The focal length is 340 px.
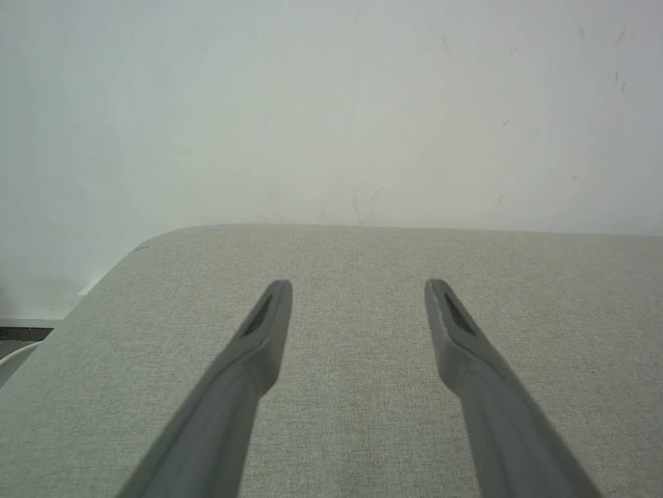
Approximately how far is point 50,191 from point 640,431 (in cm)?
82.6

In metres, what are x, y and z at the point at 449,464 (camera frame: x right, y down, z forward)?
(0.066, 0.121, 0.187)

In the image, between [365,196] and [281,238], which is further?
[365,196]

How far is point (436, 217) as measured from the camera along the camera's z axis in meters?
0.614

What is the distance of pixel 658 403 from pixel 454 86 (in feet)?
1.498

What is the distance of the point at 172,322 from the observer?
305 mm

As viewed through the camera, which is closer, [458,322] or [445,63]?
[458,322]

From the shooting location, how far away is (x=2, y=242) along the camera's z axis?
682 millimetres

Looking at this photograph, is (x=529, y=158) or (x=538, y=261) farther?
(x=529, y=158)

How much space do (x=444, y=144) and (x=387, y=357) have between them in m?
0.411

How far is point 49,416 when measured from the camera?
9.29 inches

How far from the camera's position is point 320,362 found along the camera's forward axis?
9.84 inches

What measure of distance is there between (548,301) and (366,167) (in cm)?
36.1

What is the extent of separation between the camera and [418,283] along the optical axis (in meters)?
0.326

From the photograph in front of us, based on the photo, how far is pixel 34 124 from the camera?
557 mm

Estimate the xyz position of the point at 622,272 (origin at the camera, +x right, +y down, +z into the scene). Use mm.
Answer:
(319, 27, 340)

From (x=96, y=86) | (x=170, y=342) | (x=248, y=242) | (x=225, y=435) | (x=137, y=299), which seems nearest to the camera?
(x=225, y=435)

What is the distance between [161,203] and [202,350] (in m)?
0.431

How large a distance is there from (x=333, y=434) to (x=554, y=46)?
57.4cm

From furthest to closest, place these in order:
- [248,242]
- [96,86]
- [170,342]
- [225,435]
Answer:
[96,86], [248,242], [170,342], [225,435]

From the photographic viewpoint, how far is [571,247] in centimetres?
40.0

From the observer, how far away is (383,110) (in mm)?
519

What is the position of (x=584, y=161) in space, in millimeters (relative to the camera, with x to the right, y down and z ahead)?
(437, -152, 542)
